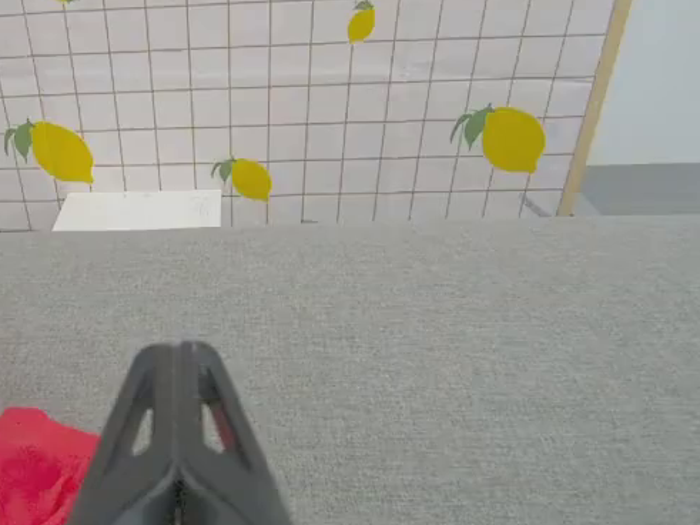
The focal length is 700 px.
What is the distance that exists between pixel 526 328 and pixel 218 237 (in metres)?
0.184

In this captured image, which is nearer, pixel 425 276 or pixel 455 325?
pixel 455 325

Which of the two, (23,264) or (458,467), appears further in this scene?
(23,264)

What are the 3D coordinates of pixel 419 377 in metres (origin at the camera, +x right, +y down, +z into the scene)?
(0.029, 0.050, 0.322)

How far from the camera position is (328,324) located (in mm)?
351

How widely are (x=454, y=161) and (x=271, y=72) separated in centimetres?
26.7

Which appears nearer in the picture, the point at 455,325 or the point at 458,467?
the point at 458,467

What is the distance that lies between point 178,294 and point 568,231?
24.1 centimetres

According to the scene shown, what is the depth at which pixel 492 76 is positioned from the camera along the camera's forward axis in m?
0.925

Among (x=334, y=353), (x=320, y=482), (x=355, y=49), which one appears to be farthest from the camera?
(x=355, y=49)

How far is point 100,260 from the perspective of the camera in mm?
396

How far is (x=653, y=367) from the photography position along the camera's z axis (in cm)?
34.4

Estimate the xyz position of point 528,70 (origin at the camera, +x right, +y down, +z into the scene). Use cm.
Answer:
(20.1, -22.6, 93.0)

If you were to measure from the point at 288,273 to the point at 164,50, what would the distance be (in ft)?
1.791

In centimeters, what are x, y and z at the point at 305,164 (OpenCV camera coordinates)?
(-6.0, -13.0, 94.8)

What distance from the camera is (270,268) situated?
397 millimetres

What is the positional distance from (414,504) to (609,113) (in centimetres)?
103.1

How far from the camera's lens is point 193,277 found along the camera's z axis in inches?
15.06

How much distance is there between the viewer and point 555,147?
0.993 m

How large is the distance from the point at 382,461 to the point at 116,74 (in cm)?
70.8

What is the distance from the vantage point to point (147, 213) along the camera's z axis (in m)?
0.889

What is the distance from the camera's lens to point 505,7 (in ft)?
2.905

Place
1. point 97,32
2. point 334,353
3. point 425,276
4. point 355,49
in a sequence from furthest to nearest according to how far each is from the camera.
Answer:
point 355,49, point 97,32, point 425,276, point 334,353
